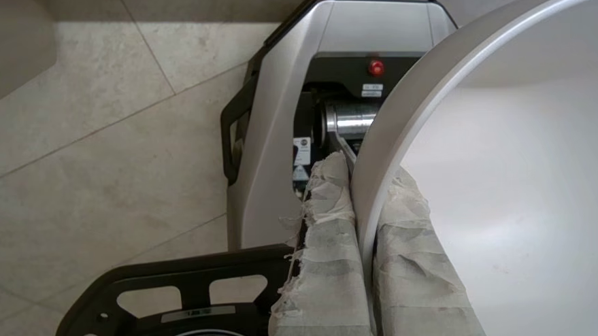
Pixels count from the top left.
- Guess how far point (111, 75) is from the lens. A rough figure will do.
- approx. 100 cm
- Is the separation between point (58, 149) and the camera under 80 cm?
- no
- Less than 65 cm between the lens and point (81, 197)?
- no
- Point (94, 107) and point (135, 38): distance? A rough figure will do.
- approx. 18 cm
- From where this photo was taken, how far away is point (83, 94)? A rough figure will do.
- approx. 101 cm
